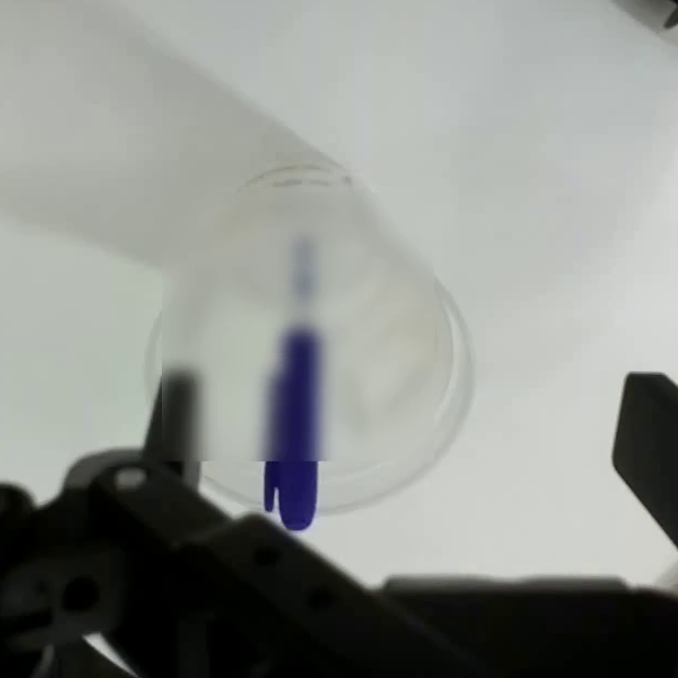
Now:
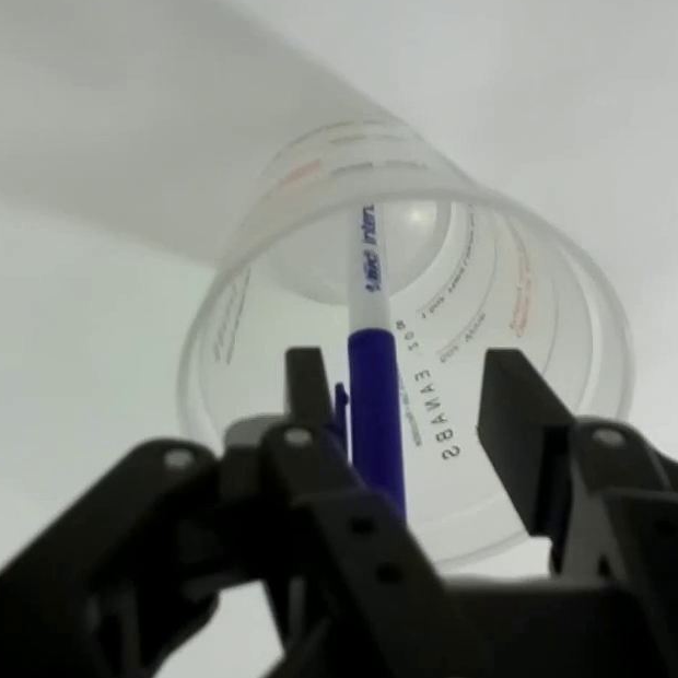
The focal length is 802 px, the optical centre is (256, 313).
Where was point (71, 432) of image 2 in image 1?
[66, 414]
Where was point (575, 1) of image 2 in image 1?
[479, 73]
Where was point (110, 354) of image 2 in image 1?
[100, 350]
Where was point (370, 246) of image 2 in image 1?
[307, 266]
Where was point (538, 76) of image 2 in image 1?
[451, 130]
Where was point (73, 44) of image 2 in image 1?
[75, 99]
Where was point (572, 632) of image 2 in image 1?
on the gripper
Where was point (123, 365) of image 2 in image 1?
[110, 359]
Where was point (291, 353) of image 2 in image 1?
moved
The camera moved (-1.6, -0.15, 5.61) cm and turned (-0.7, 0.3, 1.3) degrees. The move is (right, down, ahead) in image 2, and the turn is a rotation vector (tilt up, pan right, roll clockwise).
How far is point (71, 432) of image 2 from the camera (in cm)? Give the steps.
In image 1: (66, 414)
Lens distortion: small
With the camera's turn undone = (66, 414) rotated by (0.7, -0.3, -1.3) degrees = (64, 409)
Parallax in y = 409 - 432 = -23 px
Pixels from centre = 409 - 313 = 96 px
Depth = (focal length * move down - pixels from centre * move ahead) / parallax = (802 * (-0.15) - 96 * 5.61) / (-23) = (-120.3 - 538.56) / (-23) = -658.86 / (-23) = 28.6 cm
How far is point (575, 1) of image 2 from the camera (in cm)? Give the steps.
In image 1: (479, 73)
Lens distortion: small
With the camera's turn undone = (479, 73) rotated by (0.7, -0.3, -1.3) degrees = (470, 58)
Parallax in x = 470 - 575 = -105 px
Pixels from centre = 470 - 256 = 214 px
Depth = (focal length * move right - pixels from centre * move ahead) / parallax = (802 * (-1.6) - 214 * 5.61) / (-105) = (-1283.2 - 1200.54) / (-105) = -2483.74 / (-105) = 23.7 cm
